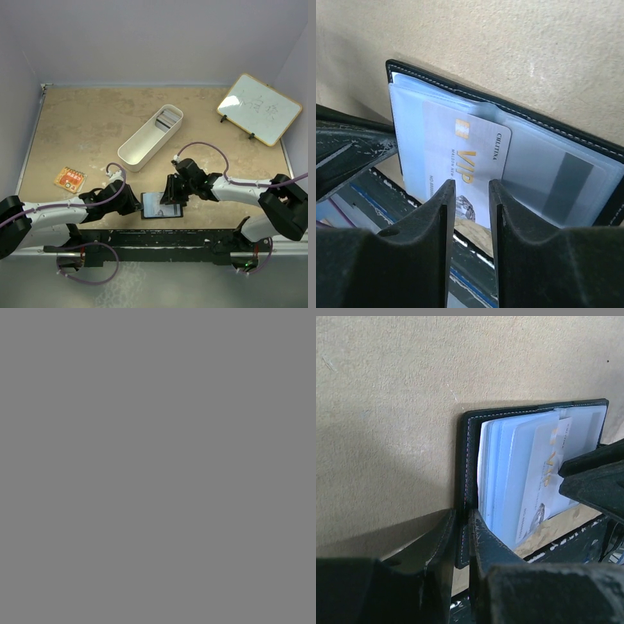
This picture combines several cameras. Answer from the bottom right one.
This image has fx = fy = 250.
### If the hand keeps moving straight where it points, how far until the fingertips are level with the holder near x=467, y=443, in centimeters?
around 1.5 centimeters

